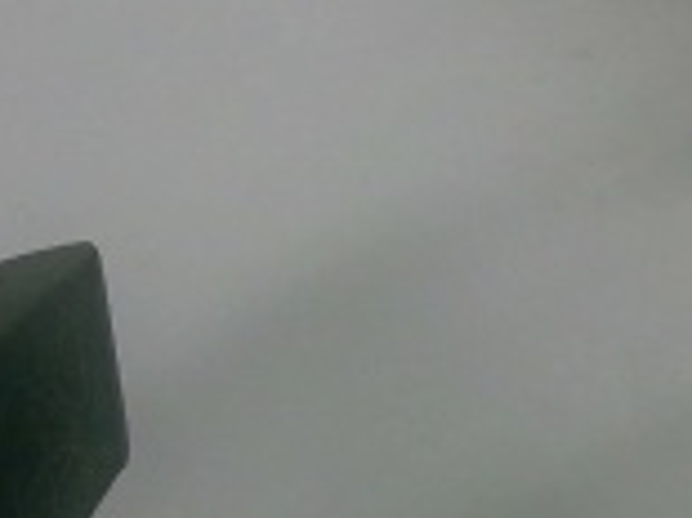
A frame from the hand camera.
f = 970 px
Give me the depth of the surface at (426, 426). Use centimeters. 18.0
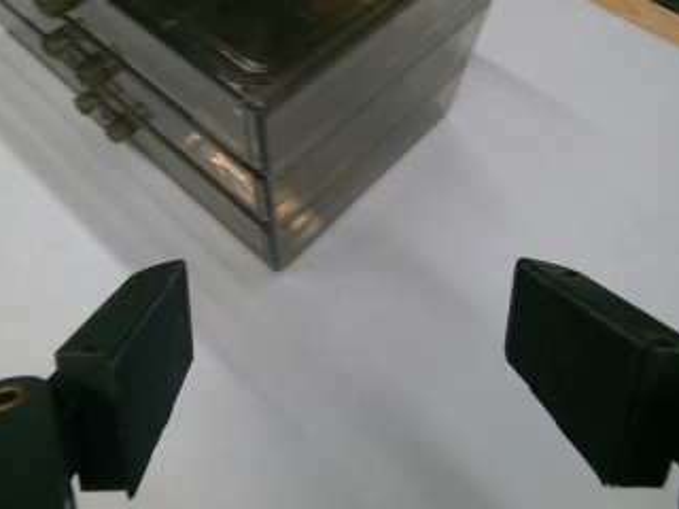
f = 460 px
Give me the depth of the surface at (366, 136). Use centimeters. 18.8
